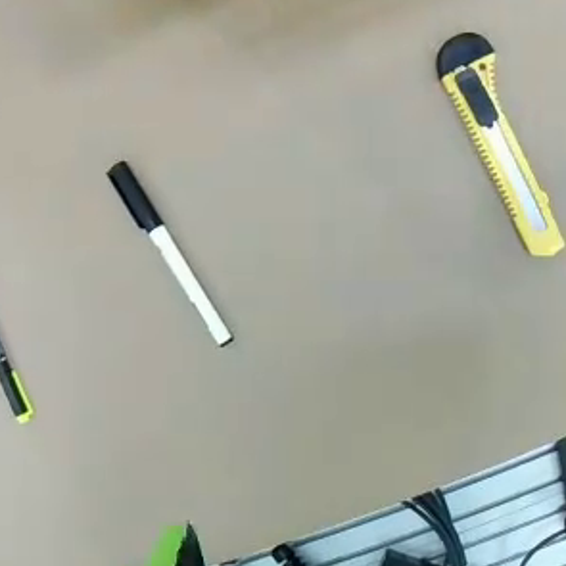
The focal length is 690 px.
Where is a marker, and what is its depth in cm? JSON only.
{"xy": [123, 177], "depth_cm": 42.6}
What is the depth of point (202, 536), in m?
0.475
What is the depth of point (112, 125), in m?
0.430
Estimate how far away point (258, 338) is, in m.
0.446
